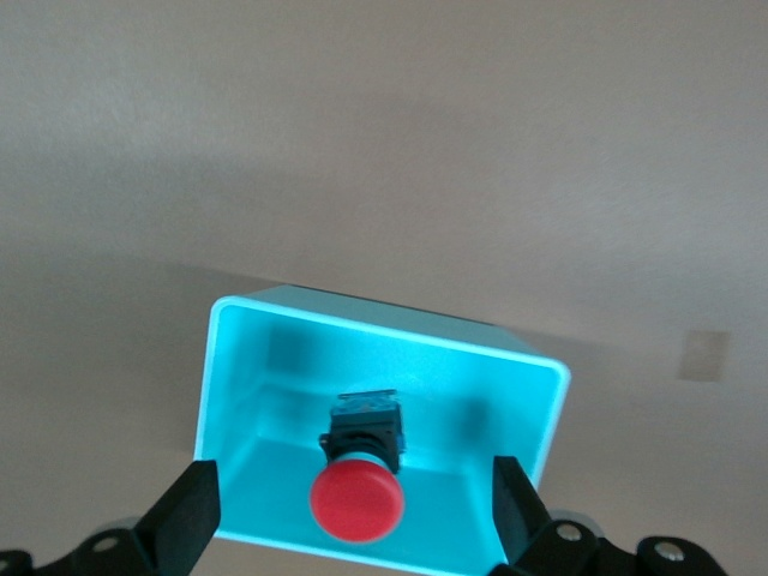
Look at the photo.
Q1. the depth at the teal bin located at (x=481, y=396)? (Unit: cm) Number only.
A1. 26.9

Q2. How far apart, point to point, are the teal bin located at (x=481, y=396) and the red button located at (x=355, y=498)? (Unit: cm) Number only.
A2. 10.4

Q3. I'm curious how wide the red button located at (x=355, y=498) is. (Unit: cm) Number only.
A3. 3.9

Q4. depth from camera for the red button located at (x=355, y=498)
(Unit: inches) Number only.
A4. 7.7

